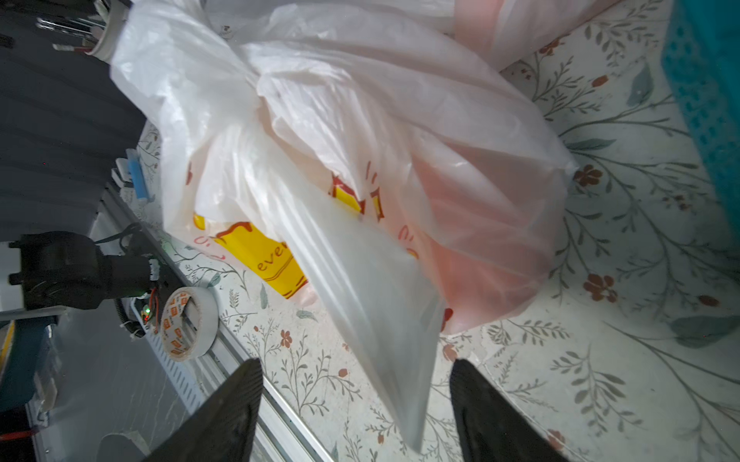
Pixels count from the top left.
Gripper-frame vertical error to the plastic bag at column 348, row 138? 7.3 cm up
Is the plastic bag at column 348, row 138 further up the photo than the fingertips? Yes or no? Yes
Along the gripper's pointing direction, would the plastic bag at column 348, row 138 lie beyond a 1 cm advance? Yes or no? Yes
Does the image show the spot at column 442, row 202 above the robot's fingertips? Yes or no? Yes
